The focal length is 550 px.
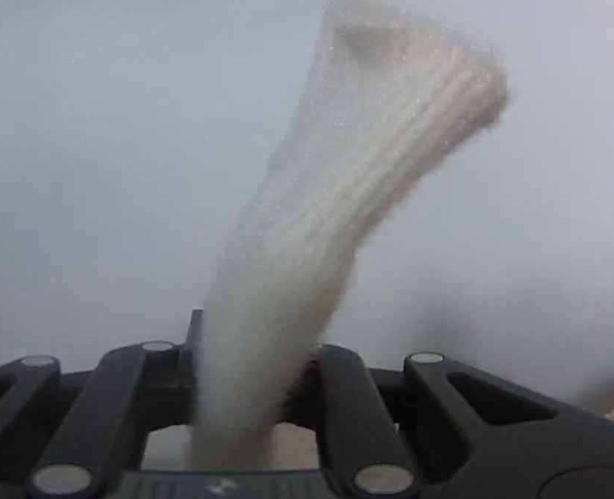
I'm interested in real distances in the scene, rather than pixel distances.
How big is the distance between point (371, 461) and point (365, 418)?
1.1 cm

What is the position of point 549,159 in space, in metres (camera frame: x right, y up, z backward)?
(0.461, 0.158, -0.967)

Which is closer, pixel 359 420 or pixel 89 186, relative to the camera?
pixel 359 420

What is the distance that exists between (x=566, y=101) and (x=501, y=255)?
0.32 m

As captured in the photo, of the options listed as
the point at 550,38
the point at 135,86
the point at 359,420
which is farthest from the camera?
the point at 135,86

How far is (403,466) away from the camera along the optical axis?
6.6cm

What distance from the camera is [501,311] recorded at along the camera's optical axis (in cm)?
103.0

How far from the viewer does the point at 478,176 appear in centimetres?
99.4

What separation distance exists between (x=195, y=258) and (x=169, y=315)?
139 millimetres

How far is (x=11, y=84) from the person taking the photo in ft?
3.56

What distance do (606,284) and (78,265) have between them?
1.10 metres

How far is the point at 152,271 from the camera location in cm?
111.8

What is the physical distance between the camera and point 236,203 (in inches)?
42.19

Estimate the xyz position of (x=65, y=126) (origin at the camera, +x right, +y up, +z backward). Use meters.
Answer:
(-0.514, 0.259, -1.087)

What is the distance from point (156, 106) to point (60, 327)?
1.818 feet

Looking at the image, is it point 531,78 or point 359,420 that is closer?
point 359,420

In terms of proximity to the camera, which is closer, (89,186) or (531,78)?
(531,78)

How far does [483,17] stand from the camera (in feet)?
3.08

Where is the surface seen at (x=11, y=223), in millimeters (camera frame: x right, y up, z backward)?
(-675, 51, -1146)

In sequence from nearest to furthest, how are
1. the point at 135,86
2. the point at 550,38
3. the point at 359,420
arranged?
the point at 359,420 → the point at 550,38 → the point at 135,86

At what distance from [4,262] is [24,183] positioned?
203mm

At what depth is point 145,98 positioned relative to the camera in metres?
1.05

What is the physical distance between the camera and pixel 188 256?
1.10m
